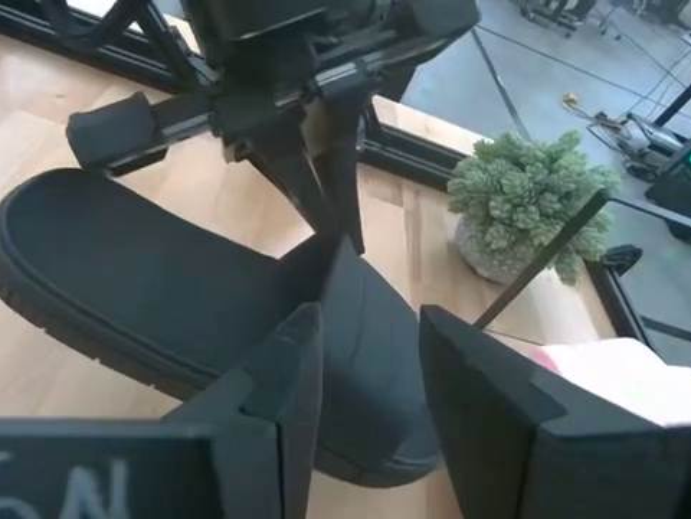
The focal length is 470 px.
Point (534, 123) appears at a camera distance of 306 centimeters.
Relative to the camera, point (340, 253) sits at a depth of 21 centimeters.
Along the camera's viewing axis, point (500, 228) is 40 centimeters out.
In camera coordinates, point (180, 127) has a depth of 20 centimeters.
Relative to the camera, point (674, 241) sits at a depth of 289 centimeters.
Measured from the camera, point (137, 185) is 39 centimeters away.
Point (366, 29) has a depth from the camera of 20 centimeters.
